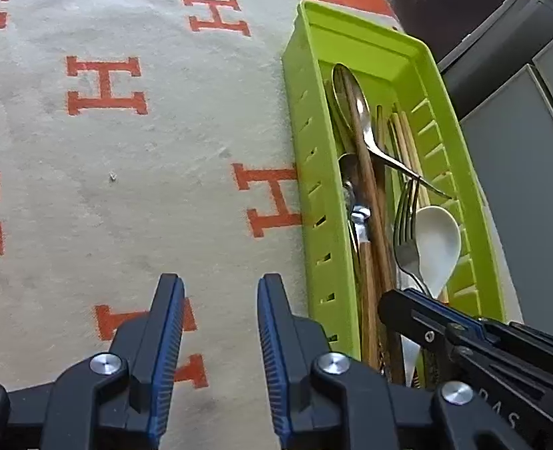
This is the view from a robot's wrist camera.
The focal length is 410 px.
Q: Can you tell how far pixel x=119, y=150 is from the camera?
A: The depth is 0.203 m.
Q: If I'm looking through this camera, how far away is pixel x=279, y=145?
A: It's roughly 0.248 m from the lens.
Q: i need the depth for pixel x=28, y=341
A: Its depth is about 0.153 m.
